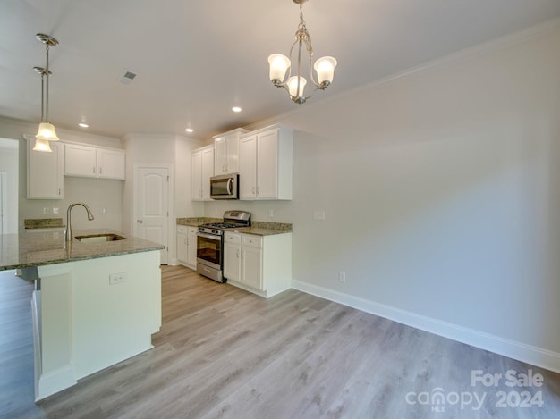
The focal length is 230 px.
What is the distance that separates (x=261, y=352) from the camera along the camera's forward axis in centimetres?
216

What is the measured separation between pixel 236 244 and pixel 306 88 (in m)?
2.46

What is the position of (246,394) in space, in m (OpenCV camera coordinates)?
(-0.24, 1.34, 1.69)

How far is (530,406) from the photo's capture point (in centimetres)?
166

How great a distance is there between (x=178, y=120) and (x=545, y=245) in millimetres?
4959

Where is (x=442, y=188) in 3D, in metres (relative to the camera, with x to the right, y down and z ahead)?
(1.69, -0.22, 2.45)

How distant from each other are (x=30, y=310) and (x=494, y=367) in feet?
16.3

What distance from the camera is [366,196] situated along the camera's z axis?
2977 millimetres

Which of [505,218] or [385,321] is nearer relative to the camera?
[505,218]

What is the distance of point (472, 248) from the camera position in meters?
2.30

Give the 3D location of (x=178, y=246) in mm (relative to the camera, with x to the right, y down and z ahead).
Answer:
(-2198, 790, 5022)

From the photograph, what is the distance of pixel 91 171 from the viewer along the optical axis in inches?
185

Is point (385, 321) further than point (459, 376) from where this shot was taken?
Yes

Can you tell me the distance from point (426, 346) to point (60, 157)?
20.9 feet

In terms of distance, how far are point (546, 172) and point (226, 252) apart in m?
3.78

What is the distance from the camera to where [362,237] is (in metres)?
3.02

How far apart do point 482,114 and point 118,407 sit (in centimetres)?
380

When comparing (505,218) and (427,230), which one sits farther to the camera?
(427,230)

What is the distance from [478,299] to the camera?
89.6 inches

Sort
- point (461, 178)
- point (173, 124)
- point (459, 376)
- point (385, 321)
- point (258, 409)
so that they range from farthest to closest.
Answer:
point (173, 124)
point (385, 321)
point (461, 178)
point (459, 376)
point (258, 409)

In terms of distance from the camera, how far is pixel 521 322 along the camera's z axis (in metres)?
2.09

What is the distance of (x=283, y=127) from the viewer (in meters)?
3.55

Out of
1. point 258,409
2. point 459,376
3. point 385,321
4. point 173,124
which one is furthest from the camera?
point 173,124
